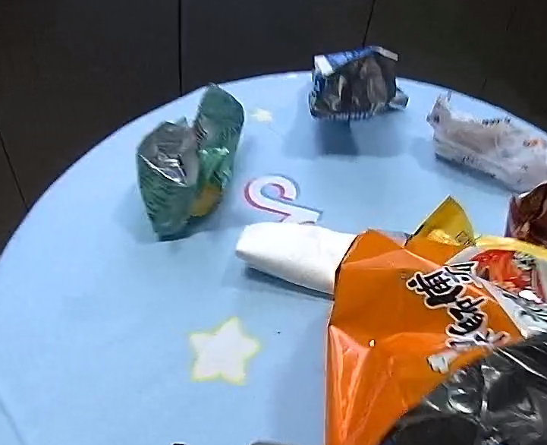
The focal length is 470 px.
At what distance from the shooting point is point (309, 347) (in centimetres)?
23.4

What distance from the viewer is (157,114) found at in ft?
1.24

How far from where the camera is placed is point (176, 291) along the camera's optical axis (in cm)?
25.6

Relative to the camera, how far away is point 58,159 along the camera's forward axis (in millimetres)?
812

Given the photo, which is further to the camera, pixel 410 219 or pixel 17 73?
pixel 17 73

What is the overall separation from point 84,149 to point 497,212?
73.1 cm

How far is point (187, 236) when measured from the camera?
28.5cm

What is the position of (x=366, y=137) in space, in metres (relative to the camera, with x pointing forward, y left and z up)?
(0.368, -0.072, 0.070)

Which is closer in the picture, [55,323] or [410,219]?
[55,323]

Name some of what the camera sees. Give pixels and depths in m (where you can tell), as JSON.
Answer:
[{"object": "blue wrapper", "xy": [356, 86], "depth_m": 0.318}, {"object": "orange snack bag", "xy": [421, 348]}, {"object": "napkin roll", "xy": [292, 257], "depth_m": 0.255}, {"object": "green bag", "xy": [190, 166], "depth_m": 0.265}, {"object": "round table", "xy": [72, 371], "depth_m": 0.217}, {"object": "white wrapper", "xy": [501, 147], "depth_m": 0.330}]

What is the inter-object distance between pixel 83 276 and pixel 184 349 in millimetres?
82

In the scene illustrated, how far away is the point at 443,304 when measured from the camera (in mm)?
150

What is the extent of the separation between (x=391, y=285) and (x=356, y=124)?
23.7cm

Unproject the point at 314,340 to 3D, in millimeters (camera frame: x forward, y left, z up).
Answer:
(238, -21, -61)

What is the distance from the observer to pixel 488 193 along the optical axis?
33.4 centimetres

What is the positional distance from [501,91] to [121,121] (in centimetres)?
84.9

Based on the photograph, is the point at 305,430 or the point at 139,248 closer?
the point at 305,430

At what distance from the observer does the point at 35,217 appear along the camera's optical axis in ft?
0.97
